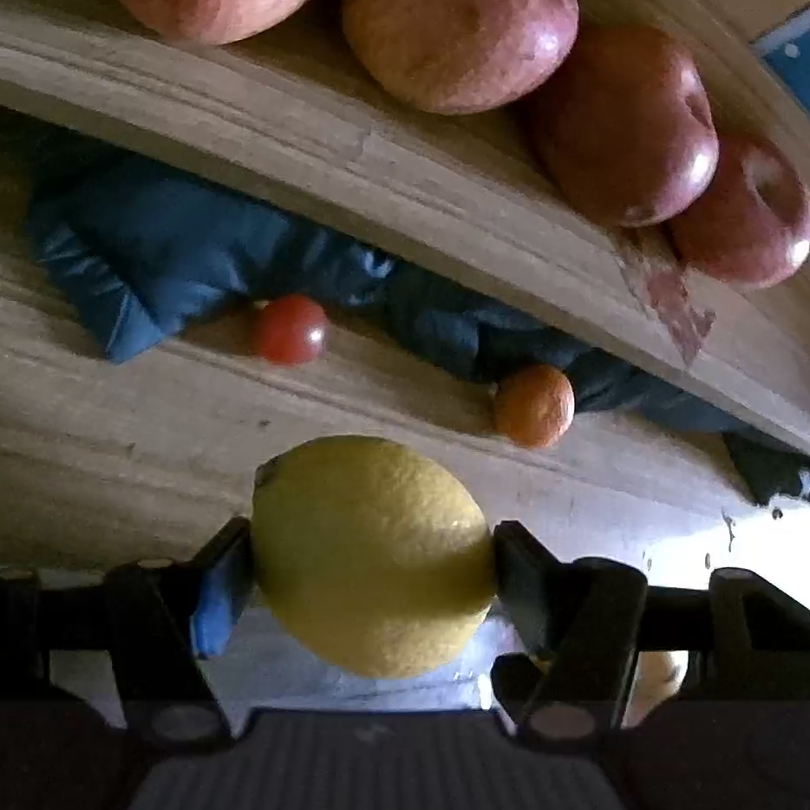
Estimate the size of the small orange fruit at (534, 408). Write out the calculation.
Physical span ≈ 3.3 cm
Edges: (534, 366), (534, 447)
Apparent span = 447 − 366 = 81 px
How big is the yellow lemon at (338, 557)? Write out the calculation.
Physical span ≈ 4.9 cm
Edges: (254, 557), (492, 557)
Apparent span = 492 − 254 = 238 px
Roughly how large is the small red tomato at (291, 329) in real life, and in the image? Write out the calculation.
Physical span ≈ 2.5 cm
Edges: (254, 329), (327, 329)
Apparent span = 327 − 254 = 73 px
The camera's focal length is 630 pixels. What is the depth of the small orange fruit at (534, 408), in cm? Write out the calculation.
Depth = focal length × physical span / apparent span = 630 × 3.3 / 81 = 25.7 cm
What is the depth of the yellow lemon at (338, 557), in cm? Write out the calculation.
Depth = focal length × physical span / apparent span = 630 × 4.9 / 238 = 13.0 cm
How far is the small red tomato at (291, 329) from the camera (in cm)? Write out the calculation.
Depth = focal length × physical span / apparent span = 630 × 2.5 / 73 = 21.6 cm
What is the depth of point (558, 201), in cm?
21.7
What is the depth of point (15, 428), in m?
0.171
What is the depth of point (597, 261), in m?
0.221
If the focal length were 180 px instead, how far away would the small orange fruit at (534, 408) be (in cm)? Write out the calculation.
Depth = focal length × physical span / apparent span = 180 × 3.3 / 81 = 7.3 cm
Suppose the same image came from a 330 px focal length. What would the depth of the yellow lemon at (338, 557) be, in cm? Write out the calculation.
Depth = focal length × physical span / apparent span = 330 × 4.9 / 238 = 6.8 cm
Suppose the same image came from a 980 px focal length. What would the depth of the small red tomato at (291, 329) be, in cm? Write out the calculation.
Depth = focal length × physical span / apparent span = 980 × 2.5 / 73 = 33.6 cm
